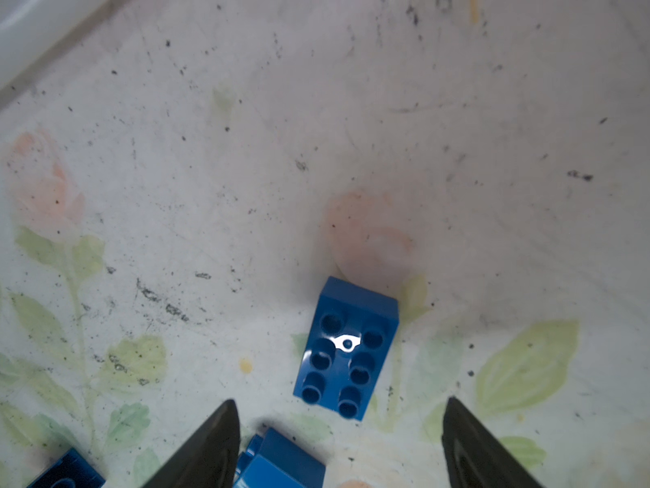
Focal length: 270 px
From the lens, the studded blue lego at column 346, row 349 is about 10.5 cm away.
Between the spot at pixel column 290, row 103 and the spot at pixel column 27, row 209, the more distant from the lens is the spot at pixel column 27, row 209.
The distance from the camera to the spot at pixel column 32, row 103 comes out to 13.2 cm.
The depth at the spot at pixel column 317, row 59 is 10.3 cm.
